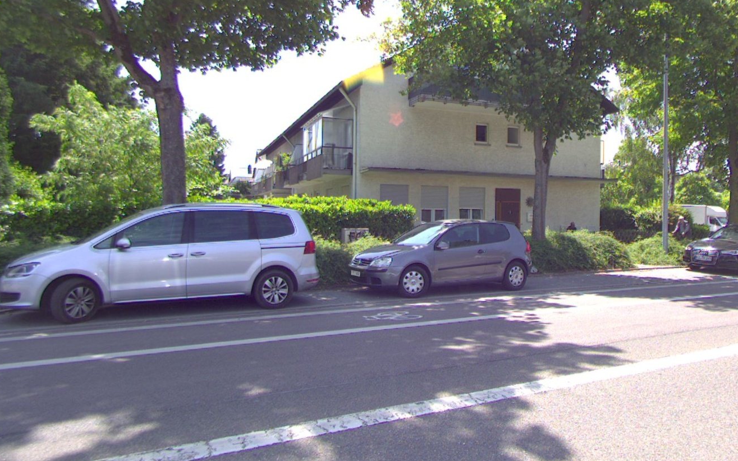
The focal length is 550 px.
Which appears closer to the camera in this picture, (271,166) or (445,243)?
(445,243)

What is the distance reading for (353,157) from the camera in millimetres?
22623

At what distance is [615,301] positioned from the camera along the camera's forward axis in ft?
31.1

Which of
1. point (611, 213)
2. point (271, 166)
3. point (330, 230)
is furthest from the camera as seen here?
point (271, 166)

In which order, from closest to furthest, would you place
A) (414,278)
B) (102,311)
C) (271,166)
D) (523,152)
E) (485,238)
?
(102,311) → (414,278) → (485,238) → (523,152) → (271,166)

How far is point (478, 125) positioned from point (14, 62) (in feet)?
65.3

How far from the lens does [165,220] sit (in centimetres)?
881

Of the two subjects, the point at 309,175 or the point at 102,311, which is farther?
the point at 309,175

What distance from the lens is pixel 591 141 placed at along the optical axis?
84.4 ft

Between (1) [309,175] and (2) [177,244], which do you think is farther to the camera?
(1) [309,175]

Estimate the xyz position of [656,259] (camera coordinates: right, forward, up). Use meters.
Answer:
(9.46, 17.51, -0.93)

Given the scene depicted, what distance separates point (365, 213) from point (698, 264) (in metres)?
10.7

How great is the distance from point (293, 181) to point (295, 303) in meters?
23.4

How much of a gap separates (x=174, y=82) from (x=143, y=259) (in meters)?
4.81

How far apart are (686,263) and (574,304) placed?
10.1m

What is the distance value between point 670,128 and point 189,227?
21.7 metres

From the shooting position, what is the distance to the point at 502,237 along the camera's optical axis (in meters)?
11.8

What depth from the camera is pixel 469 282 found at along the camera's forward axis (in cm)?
1251

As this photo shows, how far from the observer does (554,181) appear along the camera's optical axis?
25.1m

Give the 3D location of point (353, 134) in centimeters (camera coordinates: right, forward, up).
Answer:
(-59, 2253, 379)

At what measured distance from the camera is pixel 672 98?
820 inches

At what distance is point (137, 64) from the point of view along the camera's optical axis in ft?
38.8

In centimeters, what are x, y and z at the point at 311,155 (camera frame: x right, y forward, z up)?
(-244, 2396, 312)
